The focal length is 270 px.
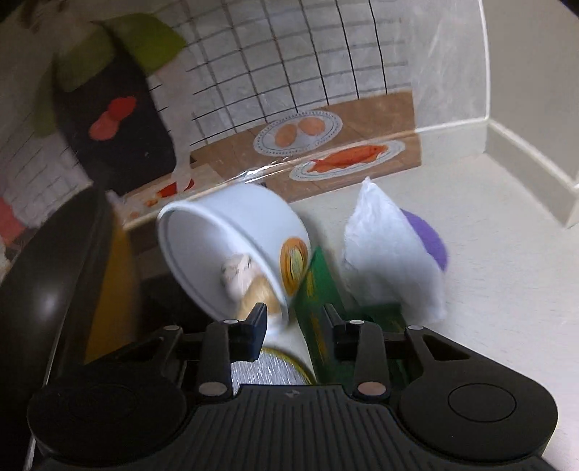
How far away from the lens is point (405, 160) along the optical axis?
355 mm

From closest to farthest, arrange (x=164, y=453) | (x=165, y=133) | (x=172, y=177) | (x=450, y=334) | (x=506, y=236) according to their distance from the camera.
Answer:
1. (x=164, y=453)
2. (x=450, y=334)
3. (x=506, y=236)
4. (x=165, y=133)
5. (x=172, y=177)

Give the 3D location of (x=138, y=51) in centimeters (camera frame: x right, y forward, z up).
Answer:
(-18.6, 22.5, 23.2)

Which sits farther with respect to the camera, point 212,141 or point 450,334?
point 212,141

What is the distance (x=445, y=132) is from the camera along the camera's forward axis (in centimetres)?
33.4

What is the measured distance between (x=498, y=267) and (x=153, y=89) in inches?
17.15

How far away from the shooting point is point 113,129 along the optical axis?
286 millimetres

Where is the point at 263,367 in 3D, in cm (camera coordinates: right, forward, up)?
(-2.3, 20.6, -10.3)

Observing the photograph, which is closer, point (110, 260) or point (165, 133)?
point (110, 260)

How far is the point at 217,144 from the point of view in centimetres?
33.1

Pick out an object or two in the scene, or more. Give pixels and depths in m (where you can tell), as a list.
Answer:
- crumpled white bag (391, 250): 0.209 m
- tipped white bowl (232, 239)

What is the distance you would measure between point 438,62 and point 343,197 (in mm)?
244

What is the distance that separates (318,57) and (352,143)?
0.128m

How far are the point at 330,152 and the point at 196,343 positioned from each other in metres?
0.322

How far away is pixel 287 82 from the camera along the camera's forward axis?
28.8cm

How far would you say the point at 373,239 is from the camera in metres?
0.221

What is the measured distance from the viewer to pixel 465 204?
27.0 centimetres

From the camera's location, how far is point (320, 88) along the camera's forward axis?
29.7 centimetres
